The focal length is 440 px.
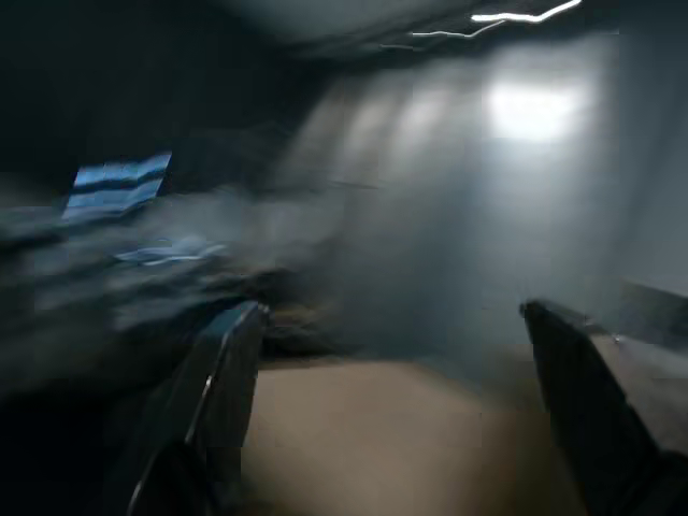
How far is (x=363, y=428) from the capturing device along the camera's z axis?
87.6 cm

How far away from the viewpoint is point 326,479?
2.651 feet

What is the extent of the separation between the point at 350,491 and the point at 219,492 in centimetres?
82.2

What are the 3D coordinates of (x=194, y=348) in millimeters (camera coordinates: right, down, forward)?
(-29, 18, 83)

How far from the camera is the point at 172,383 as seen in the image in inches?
3.00

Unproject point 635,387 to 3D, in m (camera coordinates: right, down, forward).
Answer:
(0.046, 0.021, 0.070)

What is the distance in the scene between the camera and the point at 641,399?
0.07 m

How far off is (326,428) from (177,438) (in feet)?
2.84

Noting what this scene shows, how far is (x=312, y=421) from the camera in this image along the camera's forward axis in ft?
2.88

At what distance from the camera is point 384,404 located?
91.8cm

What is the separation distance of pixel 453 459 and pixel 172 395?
0.88m

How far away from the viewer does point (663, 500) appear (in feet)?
0.21

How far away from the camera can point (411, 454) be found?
846 mm

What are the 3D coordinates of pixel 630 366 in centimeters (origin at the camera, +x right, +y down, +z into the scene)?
(4.8, 1.9, 7.4)

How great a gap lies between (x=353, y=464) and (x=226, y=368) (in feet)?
2.75

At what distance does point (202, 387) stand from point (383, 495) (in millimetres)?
841

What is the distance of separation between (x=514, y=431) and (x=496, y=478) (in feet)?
0.34

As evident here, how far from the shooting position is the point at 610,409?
0.07m
